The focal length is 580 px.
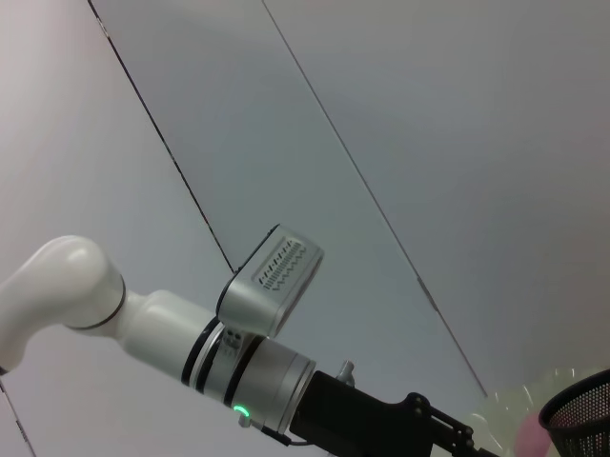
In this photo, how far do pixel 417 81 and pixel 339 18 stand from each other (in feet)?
0.42

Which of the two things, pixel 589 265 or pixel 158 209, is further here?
pixel 158 209

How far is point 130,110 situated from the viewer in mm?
1061

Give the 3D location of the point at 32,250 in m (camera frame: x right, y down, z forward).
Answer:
(-0.430, 0.032, 0.899)

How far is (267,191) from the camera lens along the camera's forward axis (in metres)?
0.89

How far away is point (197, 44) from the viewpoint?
893 millimetres

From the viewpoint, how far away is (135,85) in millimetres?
1074

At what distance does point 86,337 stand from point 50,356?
2.20 inches

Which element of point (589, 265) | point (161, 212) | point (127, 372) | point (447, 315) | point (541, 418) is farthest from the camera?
point (161, 212)

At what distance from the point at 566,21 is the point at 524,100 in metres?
0.08

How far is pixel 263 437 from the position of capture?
3.158 ft

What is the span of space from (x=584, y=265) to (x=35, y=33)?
0.96 m

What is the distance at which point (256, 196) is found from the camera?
915 mm

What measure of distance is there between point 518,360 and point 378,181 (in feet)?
0.86

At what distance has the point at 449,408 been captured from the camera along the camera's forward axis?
75.4cm

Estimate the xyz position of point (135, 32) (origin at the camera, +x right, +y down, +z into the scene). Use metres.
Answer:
(-0.306, -0.344, 1.014)

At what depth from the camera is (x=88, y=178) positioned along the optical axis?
3.215ft

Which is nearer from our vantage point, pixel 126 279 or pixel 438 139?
pixel 438 139

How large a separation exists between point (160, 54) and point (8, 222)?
365mm

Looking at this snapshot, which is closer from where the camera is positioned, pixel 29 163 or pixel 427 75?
pixel 427 75

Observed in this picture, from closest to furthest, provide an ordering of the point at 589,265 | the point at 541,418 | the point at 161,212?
the point at 541,418 < the point at 589,265 < the point at 161,212

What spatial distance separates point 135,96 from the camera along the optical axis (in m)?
1.08

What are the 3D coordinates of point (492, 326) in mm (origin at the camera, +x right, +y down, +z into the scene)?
(206, 110, 661)
